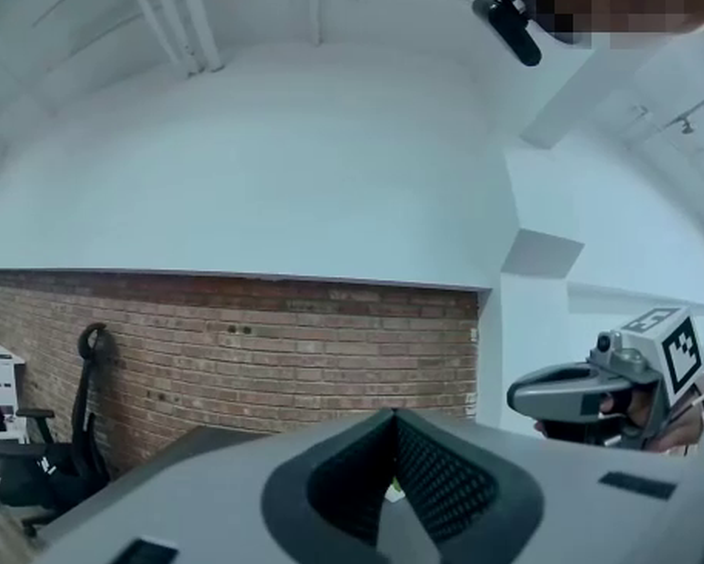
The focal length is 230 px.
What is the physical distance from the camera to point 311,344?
980mm

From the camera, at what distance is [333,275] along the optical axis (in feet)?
2.958

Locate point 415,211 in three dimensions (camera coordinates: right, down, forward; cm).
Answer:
(26.8, -30.8, 96.3)

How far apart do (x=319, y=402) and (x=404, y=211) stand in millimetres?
899

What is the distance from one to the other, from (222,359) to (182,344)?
0.734ft

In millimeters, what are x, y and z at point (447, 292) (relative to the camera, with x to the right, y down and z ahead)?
(448, 46, 1032)

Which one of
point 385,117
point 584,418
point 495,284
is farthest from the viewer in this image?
point 385,117

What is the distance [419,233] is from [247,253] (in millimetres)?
711

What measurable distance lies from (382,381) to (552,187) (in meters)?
1.176

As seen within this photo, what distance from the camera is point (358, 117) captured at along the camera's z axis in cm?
107.2

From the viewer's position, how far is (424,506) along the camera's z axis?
66 mm

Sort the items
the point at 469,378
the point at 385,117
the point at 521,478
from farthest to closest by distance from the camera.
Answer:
the point at 385,117 > the point at 469,378 > the point at 521,478

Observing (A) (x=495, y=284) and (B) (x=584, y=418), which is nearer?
(B) (x=584, y=418)

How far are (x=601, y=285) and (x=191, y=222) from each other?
2216 millimetres

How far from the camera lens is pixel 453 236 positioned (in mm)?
943

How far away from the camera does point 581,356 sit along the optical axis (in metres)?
0.932

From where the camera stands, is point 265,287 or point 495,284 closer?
point 495,284

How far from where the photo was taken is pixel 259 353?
0.970 metres

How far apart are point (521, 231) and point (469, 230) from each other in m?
0.248

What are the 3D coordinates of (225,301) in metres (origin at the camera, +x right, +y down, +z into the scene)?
(-0.574, 0.082, 1.013)

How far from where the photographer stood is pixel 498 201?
2.807 feet

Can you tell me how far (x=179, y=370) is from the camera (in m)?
0.946
